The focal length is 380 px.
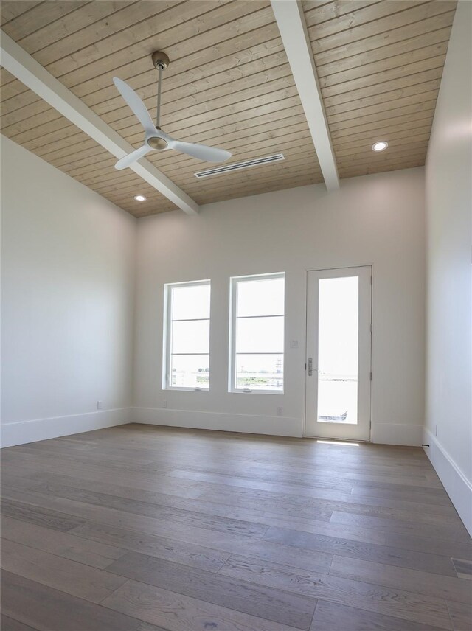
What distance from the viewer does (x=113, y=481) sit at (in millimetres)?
3072

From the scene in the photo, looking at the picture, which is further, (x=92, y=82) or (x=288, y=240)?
(x=288, y=240)

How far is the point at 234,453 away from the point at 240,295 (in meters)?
2.49

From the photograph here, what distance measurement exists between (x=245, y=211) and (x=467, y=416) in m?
4.26

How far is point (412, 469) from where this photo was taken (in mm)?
3520

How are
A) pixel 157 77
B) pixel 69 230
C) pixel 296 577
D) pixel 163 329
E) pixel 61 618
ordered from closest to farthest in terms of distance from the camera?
pixel 61 618
pixel 296 577
pixel 157 77
pixel 69 230
pixel 163 329

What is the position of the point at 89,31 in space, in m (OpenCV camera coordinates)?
(-1.19, -2.31, 3.12)

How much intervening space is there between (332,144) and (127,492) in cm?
416

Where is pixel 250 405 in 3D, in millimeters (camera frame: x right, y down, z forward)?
(203, 1277, 5422)

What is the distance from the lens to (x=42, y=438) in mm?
4684

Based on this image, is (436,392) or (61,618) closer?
(61,618)

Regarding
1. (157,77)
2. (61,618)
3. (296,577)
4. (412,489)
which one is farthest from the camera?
(157,77)

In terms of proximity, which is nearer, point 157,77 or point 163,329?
point 157,77

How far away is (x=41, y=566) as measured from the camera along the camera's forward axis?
1.80 metres

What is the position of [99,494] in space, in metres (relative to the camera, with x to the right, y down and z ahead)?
(-0.99, 1.30, 2.79)

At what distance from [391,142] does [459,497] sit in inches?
146

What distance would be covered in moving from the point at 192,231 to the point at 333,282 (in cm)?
243

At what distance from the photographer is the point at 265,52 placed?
3.25 m

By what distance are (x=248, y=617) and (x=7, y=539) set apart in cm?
142

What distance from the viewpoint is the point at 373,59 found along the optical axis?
10.7 feet

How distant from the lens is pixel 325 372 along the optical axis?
5.07 meters

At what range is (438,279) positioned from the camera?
361 cm

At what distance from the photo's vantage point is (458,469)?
258 centimetres
